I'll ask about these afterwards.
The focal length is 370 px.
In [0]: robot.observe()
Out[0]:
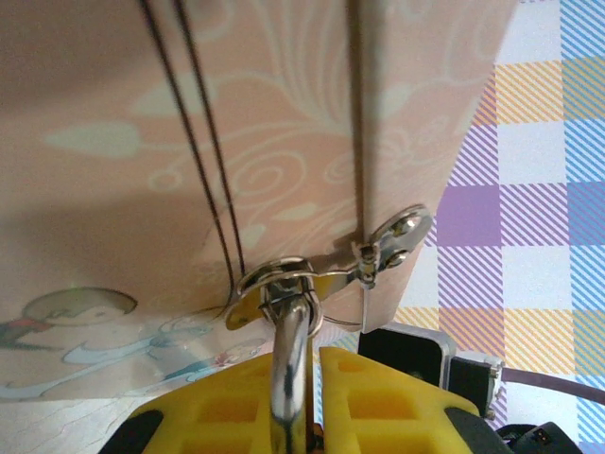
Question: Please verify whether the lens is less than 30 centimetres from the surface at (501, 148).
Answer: no

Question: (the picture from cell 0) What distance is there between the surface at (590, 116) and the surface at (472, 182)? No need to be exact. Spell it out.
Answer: eighteen centimetres

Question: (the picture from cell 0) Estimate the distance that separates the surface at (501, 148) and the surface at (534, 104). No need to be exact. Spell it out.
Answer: eight centimetres

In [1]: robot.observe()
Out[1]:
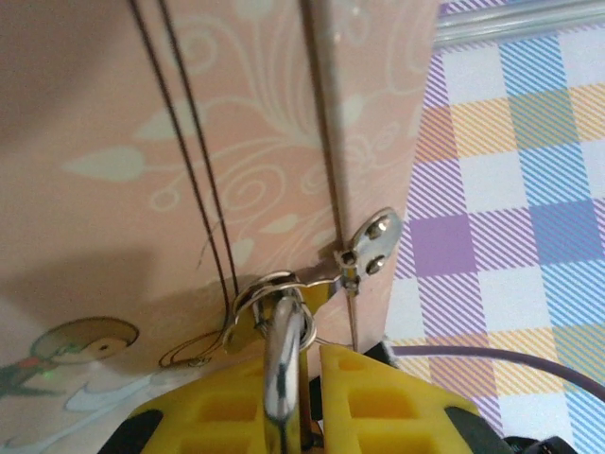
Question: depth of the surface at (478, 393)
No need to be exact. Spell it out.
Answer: fifty-three centimetres

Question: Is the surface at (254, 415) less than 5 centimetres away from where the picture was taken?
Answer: no

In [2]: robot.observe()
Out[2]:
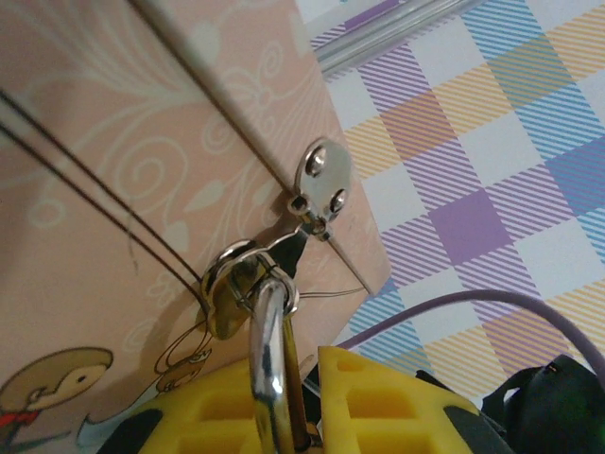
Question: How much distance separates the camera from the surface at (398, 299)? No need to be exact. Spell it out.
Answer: fifty-five centimetres

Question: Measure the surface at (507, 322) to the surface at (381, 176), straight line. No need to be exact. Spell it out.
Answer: twenty-eight centimetres

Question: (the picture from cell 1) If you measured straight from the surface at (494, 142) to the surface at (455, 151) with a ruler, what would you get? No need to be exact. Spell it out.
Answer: six centimetres

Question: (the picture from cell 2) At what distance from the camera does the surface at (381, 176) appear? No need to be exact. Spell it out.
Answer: fifty-eight centimetres

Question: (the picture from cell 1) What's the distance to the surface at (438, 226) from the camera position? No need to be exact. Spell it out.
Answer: fifty-six centimetres

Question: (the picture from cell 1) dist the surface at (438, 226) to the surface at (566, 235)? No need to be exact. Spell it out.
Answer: eighteen centimetres

